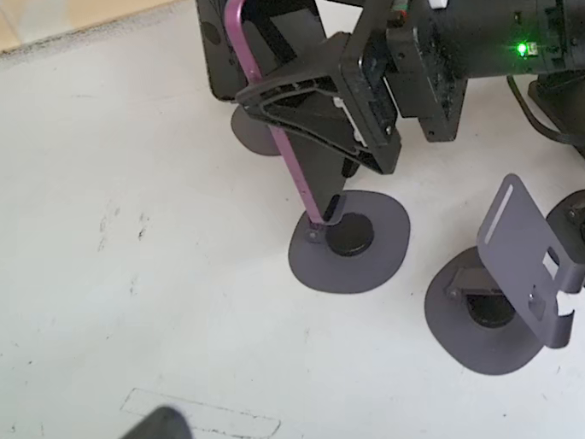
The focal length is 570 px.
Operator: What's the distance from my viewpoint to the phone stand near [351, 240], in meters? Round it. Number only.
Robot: 0.41
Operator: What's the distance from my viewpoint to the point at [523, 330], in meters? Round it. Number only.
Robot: 0.35
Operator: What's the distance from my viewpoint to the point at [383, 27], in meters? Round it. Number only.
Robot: 0.23
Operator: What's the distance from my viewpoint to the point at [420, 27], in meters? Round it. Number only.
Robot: 0.23
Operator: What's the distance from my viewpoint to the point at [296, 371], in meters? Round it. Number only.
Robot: 0.38
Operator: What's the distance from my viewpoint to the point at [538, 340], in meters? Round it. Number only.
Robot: 0.35
